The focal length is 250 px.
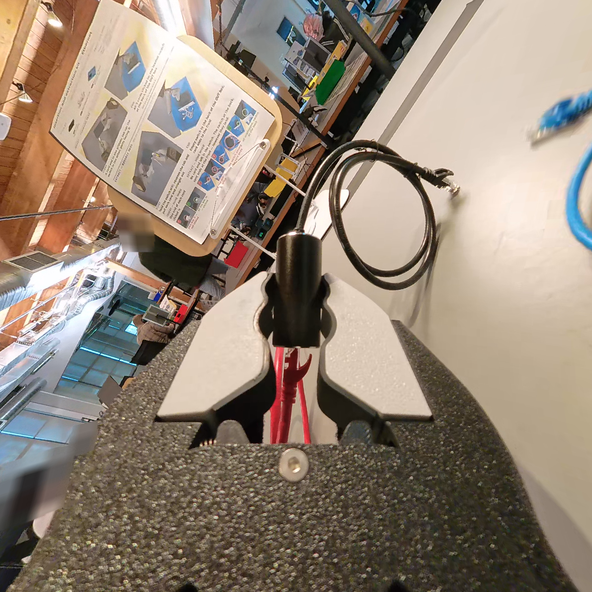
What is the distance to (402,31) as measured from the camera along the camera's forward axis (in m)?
1.561

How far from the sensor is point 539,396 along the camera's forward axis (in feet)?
0.418

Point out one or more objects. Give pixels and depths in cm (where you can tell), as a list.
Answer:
- black cord [384,224]
- small black switch [296,294]: 10.9 cm
- wooden board [275,127]: 46.6 cm

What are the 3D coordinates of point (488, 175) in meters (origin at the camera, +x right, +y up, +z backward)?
(0.168, 0.105, -0.216)

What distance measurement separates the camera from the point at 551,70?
0.700 feet

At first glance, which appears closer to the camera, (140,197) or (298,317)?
(298,317)

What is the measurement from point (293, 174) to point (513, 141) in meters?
1.692

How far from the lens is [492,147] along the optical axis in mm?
228

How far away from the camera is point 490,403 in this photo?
5.59 inches

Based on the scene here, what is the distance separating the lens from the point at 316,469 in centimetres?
4.9

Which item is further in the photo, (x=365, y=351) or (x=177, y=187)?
(x=177, y=187)

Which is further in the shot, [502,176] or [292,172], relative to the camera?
[292,172]

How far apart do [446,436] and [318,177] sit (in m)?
0.161

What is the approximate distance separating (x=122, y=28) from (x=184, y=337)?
68.2 cm

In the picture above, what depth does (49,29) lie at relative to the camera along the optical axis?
2782 mm

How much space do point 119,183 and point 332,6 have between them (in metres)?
0.570

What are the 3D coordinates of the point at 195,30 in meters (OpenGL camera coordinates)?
(-1.750, 4.650, -4.343)

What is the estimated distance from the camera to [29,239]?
3713 millimetres
